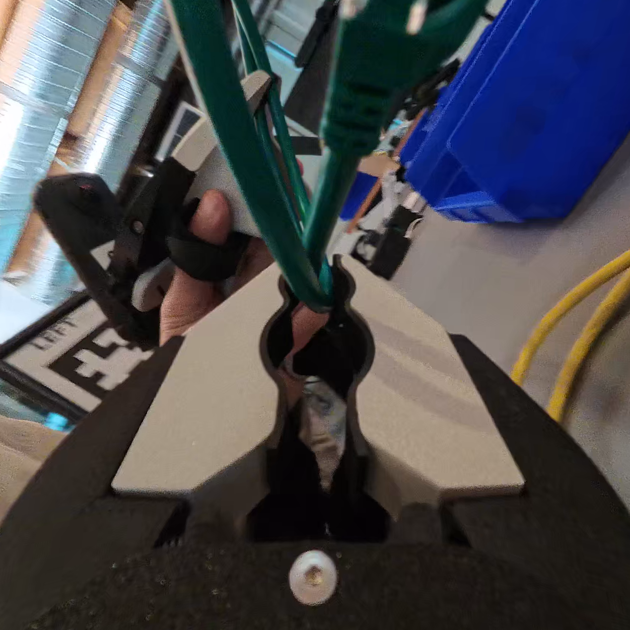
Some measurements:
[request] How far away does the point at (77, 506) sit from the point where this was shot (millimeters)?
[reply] 63 millimeters
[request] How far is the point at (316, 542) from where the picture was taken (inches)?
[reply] 2.1 inches
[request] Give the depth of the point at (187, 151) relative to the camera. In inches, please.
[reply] 7.2 inches
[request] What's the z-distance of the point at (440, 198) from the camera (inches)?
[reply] 18.4 inches
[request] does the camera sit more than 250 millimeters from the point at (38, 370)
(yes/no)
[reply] Yes
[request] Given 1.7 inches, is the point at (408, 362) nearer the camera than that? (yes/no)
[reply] No
